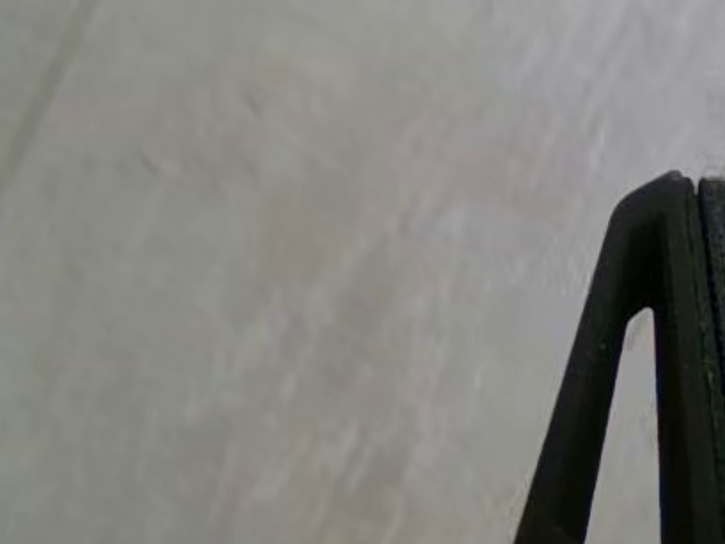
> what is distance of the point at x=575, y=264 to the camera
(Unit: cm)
38.3 centimeters
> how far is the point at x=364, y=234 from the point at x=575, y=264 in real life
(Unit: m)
0.071 meters
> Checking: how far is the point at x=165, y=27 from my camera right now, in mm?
384 millimeters
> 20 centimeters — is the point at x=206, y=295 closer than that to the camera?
nope
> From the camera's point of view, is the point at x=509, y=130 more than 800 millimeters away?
nope
